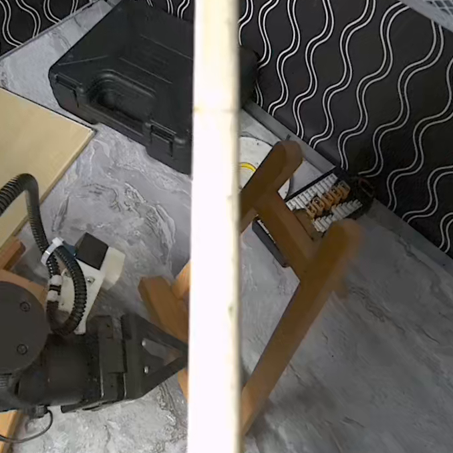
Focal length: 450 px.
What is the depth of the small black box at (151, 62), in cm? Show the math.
Actual size ≈ 18.1 cm
Edge pixels: (115, 128), (176, 18)
Size in the image = sqrt((176 - 115)^2 + (128 - 18)^2) = 126 px
Depth = focal length * actual size / size in the image = 450 * 18.1 / 126 = 64.6 cm
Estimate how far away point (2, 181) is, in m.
0.588
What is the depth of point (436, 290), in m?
0.537
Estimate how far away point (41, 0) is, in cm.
74.5
